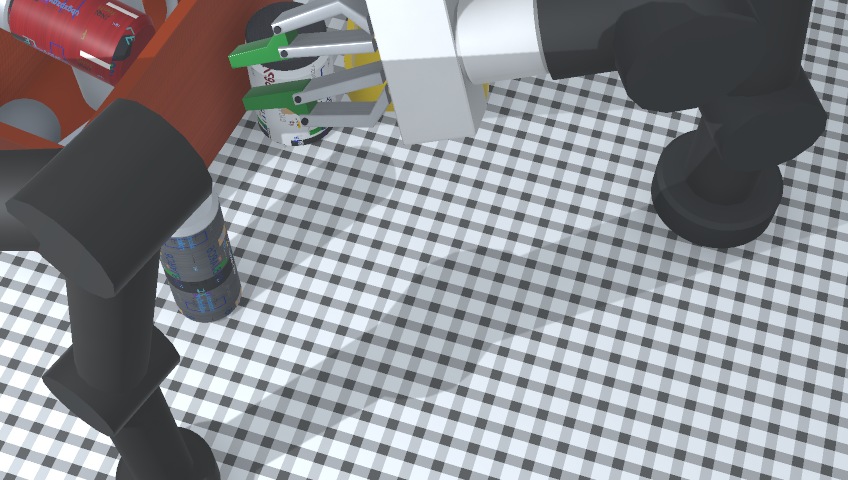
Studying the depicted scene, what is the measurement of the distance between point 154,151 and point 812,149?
72.1cm

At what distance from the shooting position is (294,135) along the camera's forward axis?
3.183 ft

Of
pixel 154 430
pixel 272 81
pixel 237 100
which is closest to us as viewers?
pixel 154 430

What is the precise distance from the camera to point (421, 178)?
3.191 ft

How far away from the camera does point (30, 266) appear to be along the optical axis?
0.92 meters

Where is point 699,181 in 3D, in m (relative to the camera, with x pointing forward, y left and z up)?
(0.908, -0.221, 0.047)

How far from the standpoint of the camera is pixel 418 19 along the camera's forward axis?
0.64m

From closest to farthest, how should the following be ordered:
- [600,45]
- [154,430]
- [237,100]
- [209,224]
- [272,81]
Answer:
[600,45] → [154,430] → [209,224] → [272,81] → [237,100]

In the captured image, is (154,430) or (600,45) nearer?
(600,45)

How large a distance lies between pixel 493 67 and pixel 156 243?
27.7 centimetres

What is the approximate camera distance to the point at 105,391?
0.62 m

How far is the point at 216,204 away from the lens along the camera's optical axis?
799 mm

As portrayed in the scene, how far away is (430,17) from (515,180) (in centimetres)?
34.7

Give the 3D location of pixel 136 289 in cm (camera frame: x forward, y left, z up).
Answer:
(48.8, 12.4, -2.1)

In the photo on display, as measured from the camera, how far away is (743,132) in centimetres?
80.8

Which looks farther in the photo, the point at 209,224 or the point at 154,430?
the point at 209,224

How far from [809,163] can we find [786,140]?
0.557 feet

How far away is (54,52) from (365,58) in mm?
287

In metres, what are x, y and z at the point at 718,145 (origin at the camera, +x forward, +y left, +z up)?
(0.829, -0.216, 0.069)

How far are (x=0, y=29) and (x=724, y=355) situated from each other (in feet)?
2.14

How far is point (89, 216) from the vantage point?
409mm

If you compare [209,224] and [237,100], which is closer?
[209,224]

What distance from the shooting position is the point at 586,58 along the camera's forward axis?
2.071 ft
